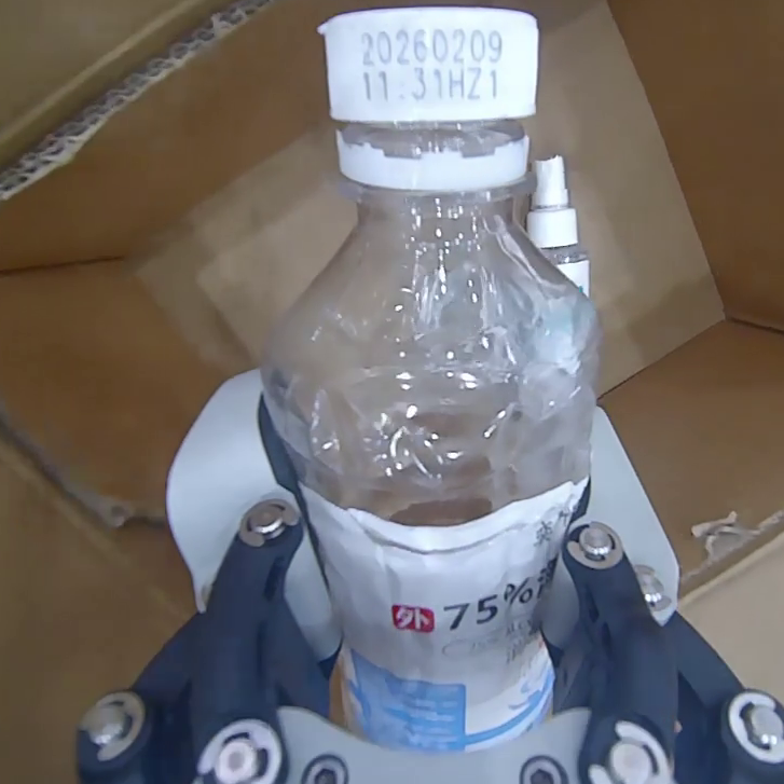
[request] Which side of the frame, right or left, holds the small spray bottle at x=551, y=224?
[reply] right
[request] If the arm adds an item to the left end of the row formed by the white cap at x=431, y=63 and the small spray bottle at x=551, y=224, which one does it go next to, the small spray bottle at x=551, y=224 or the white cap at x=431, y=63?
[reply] the white cap
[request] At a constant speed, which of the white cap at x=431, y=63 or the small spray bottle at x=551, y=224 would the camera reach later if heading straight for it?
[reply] the small spray bottle
